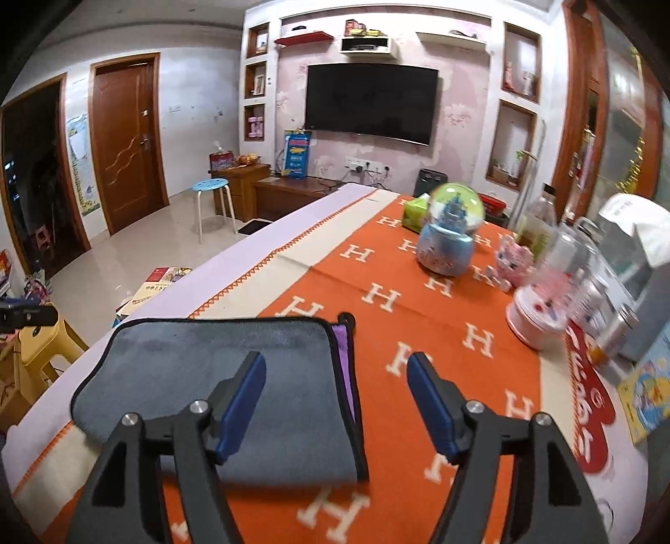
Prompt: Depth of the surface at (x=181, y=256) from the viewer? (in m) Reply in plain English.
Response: About 1.77 meters.

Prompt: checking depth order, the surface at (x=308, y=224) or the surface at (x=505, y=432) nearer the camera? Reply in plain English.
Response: The surface at (x=505, y=432) is nearer the lens.

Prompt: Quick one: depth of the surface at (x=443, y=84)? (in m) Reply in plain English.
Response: The depth is 1.32 meters.

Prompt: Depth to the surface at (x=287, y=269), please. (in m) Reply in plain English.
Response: About 0.40 meters from the camera.

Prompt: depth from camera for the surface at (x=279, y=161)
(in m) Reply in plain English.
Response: Roughly 2.28 meters.

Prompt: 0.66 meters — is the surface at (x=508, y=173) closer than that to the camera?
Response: no

